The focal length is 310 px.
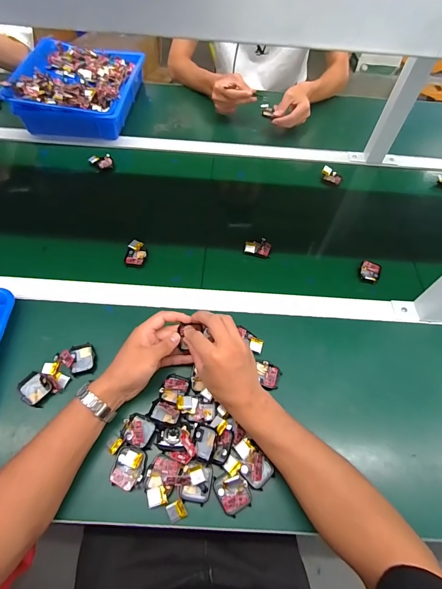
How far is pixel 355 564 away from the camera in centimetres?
32.0

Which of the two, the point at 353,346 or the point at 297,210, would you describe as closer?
the point at 353,346

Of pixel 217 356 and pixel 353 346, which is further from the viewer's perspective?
pixel 353 346

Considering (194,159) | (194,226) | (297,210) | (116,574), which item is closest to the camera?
(116,574)

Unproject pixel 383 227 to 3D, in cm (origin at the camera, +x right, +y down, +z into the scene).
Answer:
(42.0, -17.4, 81.3)

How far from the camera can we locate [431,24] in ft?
0.77

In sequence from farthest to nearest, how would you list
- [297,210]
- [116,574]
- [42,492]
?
[297,210]
[116,574]
[42,492]

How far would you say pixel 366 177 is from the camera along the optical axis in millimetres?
795

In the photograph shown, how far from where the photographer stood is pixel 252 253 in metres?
0.59

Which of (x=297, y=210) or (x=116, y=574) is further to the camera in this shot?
(x=297, y=210)

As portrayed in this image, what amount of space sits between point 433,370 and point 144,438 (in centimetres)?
43.5

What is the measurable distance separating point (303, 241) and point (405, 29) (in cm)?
94.9

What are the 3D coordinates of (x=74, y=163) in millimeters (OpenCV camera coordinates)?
(-338, -302, 723)

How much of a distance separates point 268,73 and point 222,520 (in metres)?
1.11

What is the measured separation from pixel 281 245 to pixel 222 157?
0.56 metres

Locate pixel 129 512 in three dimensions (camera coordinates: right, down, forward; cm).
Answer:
(-11.7, 28.0, 40.3)

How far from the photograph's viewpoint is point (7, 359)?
0.47 metres

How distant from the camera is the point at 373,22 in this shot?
0.761 ft

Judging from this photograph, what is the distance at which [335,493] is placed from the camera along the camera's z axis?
0.34m

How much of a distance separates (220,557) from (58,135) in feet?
3.04

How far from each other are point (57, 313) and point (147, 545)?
405 millimetres

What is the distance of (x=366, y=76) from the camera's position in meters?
2.21

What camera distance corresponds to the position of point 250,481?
395mm
